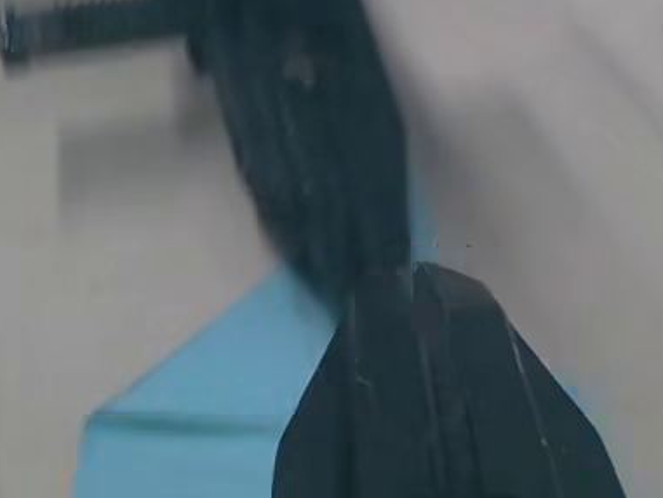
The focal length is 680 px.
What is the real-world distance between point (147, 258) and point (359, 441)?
10.3 centimetres

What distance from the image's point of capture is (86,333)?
0.476 ft

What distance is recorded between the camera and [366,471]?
0.202 ft

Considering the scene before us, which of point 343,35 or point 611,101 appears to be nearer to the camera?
point 343,35

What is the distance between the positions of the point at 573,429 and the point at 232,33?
10.2cm

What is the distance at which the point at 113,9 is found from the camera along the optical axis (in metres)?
0.146

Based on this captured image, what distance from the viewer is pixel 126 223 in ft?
0.528

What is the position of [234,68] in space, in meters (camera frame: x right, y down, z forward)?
(-0.019, -0.036, 0.135)

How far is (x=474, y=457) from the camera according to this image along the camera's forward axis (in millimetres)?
61

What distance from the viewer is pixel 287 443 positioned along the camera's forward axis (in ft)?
0.221

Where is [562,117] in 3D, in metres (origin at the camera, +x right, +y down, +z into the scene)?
(0.065, -0.037, 0.186)

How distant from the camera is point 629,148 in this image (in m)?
0.181

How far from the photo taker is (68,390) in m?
0.138

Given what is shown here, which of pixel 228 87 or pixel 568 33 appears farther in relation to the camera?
pixel 568 33

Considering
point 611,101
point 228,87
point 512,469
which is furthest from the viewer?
point 611,101

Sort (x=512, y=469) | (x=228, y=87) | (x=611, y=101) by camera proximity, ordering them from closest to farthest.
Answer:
1. (x=512, y=469)
2. (x=228, y=87)
3. (x=611, y=101)

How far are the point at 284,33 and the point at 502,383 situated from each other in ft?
0.297

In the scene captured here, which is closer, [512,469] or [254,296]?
[512,469]

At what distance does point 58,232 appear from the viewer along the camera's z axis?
161 mm

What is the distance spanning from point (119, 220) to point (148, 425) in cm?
5.1

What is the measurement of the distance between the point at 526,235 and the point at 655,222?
34 mm

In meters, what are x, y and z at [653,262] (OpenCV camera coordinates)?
(0.077, 0.003, 0.160)

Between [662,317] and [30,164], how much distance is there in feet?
0.510
